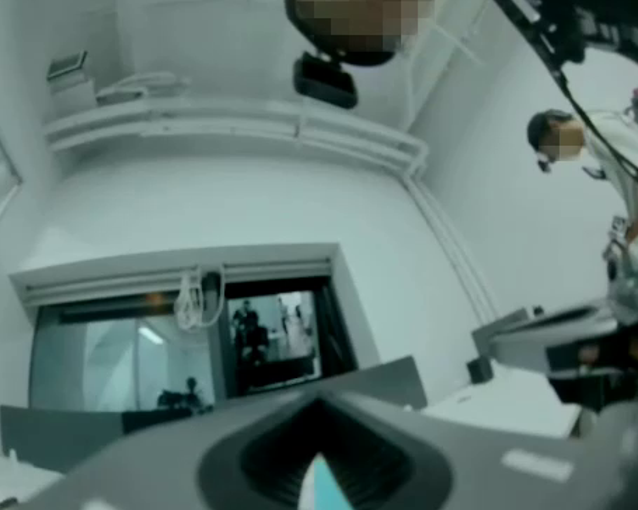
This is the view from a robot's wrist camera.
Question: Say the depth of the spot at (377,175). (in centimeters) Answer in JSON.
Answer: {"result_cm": 218.9}

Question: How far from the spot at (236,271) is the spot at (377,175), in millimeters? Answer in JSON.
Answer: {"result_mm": 1751}

